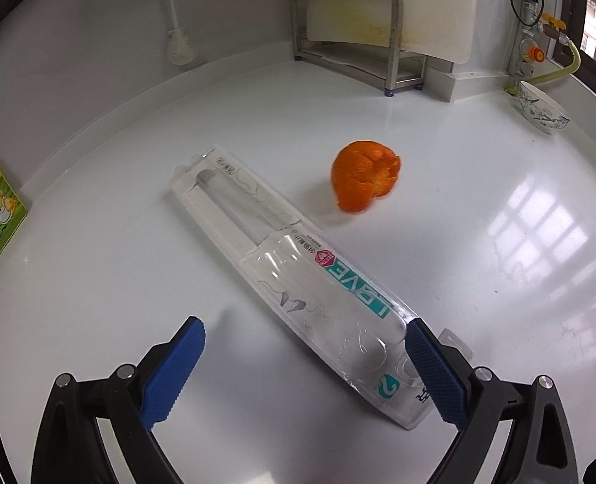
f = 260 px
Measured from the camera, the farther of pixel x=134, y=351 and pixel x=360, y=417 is pixel x=134, y=351.
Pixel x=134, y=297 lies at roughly 14.3cm from the camera.
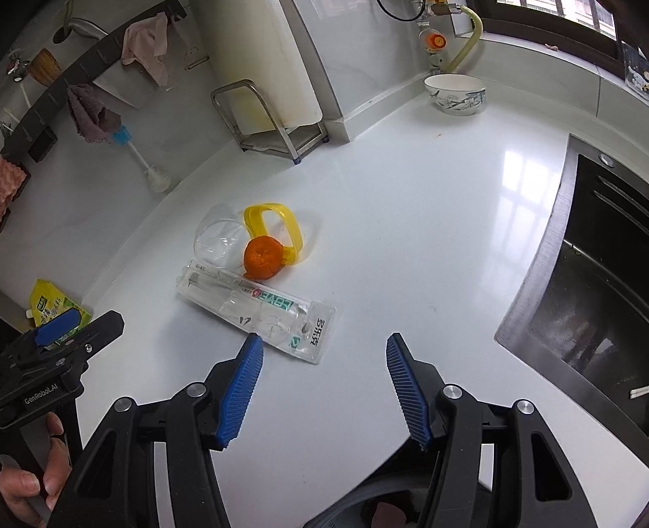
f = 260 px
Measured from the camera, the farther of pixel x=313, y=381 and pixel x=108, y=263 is pixel x=108, y=263.
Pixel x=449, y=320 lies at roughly 19.5cm from the camera.
